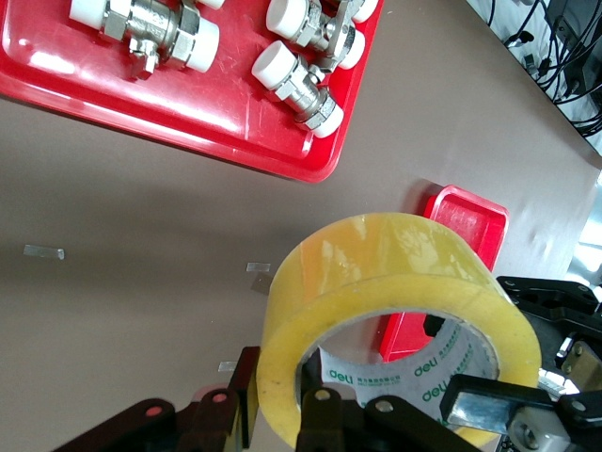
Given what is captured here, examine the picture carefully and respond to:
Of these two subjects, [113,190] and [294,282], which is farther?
[113,190]

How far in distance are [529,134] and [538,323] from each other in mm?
670

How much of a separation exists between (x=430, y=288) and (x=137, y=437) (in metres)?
0.097

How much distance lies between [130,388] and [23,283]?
6.18 inches

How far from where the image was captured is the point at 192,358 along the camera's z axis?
42.3 centimetres

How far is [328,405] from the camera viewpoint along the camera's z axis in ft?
0.370

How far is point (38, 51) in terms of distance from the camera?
27.3cm

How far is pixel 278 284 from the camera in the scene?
0.501 feet

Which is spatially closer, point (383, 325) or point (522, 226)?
point (383, 325)

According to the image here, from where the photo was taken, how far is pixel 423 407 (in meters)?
0.172

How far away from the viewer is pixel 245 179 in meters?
0.402

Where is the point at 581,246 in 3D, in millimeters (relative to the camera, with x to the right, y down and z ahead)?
(867, 50, 1127)

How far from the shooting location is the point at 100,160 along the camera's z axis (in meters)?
0.316

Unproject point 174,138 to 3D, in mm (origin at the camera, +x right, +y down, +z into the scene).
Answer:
(-118, -83, 332)

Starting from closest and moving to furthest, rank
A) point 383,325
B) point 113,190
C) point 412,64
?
point 113,190, point 412,64, point 383,325

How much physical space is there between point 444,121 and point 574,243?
0.804 meters

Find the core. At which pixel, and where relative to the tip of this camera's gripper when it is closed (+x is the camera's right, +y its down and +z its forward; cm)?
[395, 371], offset (5.9, 1.3, 2.8)

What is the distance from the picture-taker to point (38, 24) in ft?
0.883
